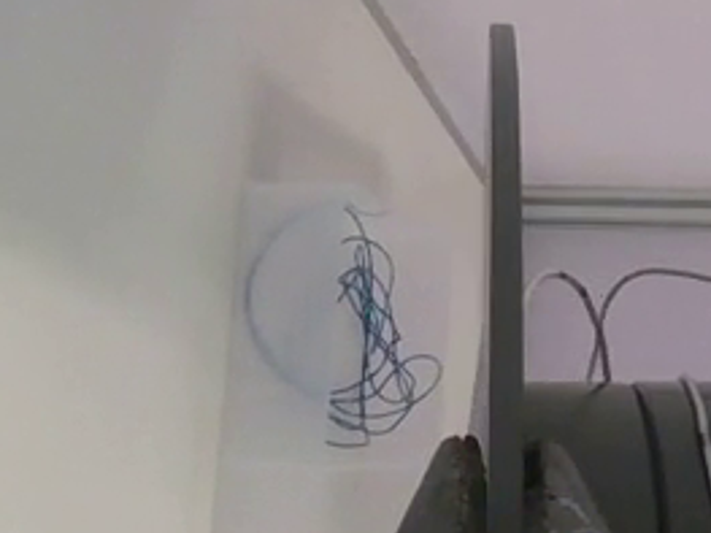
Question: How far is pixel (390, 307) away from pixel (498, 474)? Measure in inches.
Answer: 24.1 inches.

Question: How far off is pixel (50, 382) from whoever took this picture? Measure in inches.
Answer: 18.9 inches.

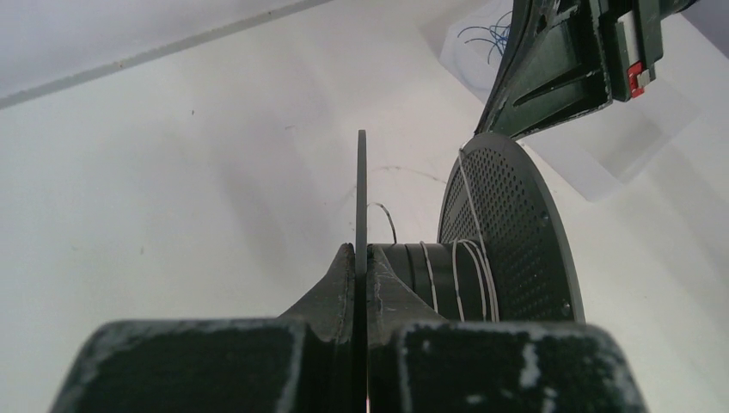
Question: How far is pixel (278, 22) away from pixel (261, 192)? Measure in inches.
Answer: 10.6 inches.

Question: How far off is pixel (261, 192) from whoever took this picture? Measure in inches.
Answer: 17.4 inches.

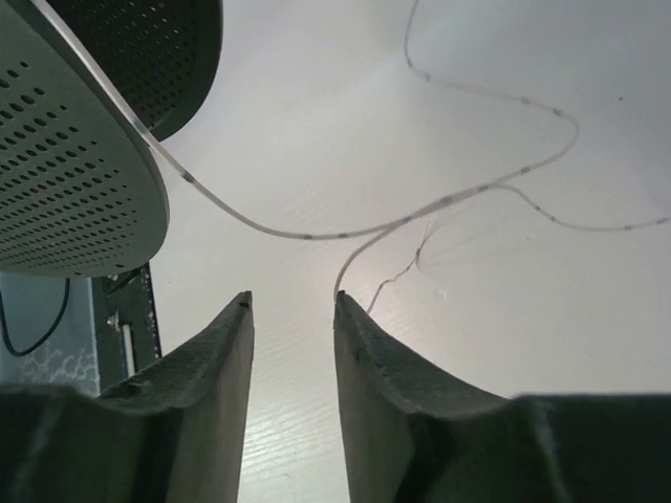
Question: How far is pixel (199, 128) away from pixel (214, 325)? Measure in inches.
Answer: 15.0 inches.

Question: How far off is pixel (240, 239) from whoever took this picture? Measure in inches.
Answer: 15.2 inches.

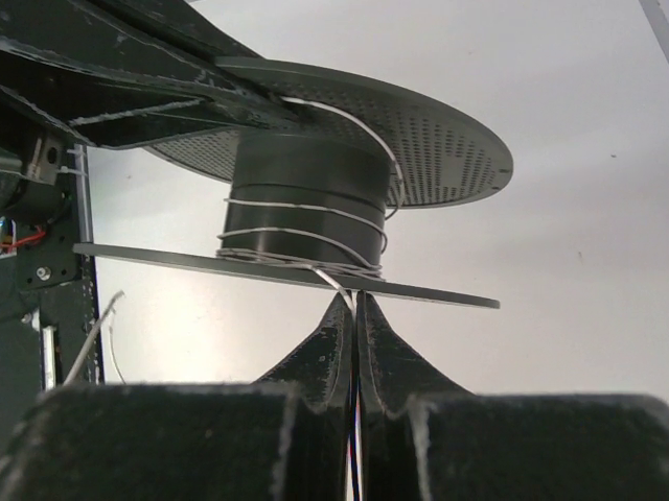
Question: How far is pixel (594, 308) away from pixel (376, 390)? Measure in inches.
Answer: 18.0 inches.

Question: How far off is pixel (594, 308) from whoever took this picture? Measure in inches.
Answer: 17.6 inches.

